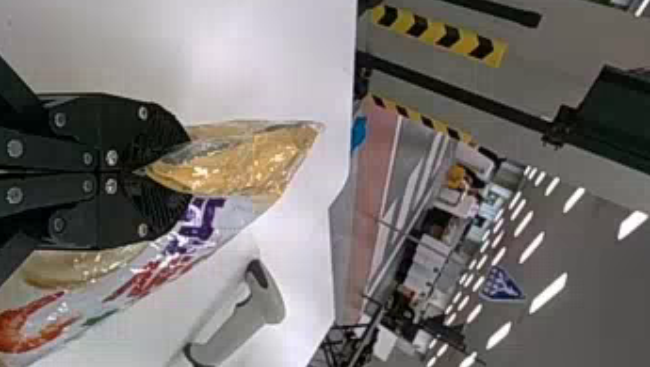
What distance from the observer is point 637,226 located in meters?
4.660

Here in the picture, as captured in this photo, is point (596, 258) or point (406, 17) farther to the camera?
point (596, 258)

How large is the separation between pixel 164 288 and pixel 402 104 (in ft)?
8.006

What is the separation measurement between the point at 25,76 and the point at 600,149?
1569 millimetres

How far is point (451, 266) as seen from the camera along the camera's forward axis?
35.725ft

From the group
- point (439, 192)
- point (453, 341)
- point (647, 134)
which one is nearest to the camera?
point (647, 134)

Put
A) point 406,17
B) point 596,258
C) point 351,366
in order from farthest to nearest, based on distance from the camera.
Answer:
point 596,258
point 351,366
point 406,17

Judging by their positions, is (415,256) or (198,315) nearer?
(198,315)

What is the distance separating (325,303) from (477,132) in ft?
5.219

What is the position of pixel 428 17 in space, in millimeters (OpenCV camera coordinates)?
(590, -947, 2299)

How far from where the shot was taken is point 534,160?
2443 millimetres

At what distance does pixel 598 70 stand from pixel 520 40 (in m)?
0.406

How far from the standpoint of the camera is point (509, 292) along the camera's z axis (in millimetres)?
4828

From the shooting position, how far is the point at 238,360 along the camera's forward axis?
916mm

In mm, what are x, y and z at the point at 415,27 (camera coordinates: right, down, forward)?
(510, -884, 2279)

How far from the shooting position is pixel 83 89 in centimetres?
26.0

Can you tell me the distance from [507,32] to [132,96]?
2.368 metres

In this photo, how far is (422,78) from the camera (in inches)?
61.48

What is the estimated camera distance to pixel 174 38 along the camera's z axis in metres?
0.303

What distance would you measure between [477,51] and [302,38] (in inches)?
78.04

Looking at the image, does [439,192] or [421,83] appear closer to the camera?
[421,83]

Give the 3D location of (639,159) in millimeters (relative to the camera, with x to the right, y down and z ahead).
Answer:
(1017, -80, 1318)

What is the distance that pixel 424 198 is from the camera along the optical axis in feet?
30.379
